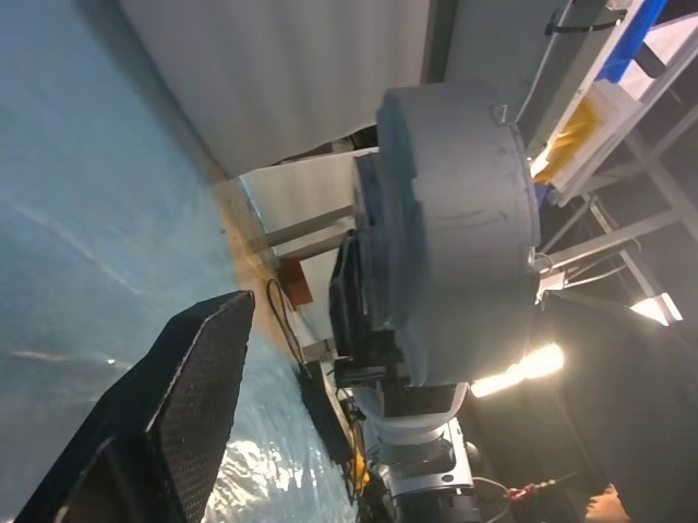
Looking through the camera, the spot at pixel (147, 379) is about 66 mm away.
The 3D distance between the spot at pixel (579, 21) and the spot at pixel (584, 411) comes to 369 mm.
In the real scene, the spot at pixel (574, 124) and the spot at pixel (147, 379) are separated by 631 mm, point to point.
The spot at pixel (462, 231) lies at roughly 92 mm from the camera.
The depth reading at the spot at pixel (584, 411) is 86 mm.
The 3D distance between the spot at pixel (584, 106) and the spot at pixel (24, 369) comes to 629 mm.
